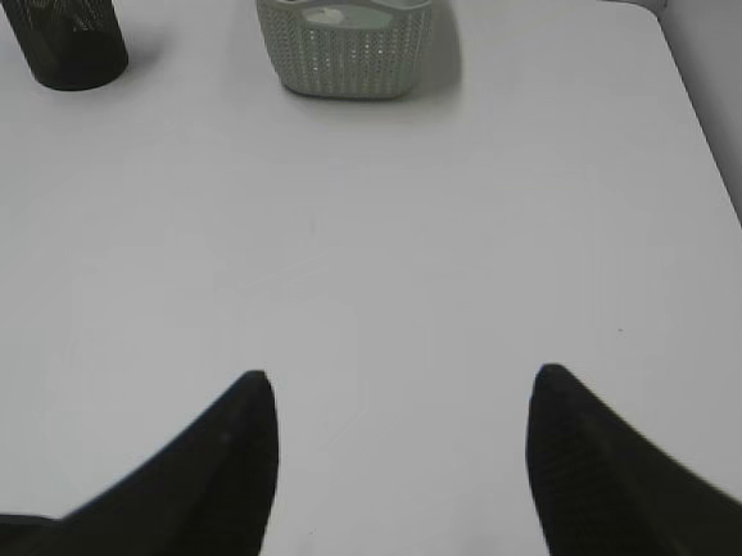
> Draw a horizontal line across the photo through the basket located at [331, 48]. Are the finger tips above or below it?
below
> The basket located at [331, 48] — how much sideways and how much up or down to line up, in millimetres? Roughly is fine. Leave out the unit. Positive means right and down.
-50, -37
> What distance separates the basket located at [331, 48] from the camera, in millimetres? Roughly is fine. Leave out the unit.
486
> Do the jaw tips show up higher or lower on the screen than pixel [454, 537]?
higher
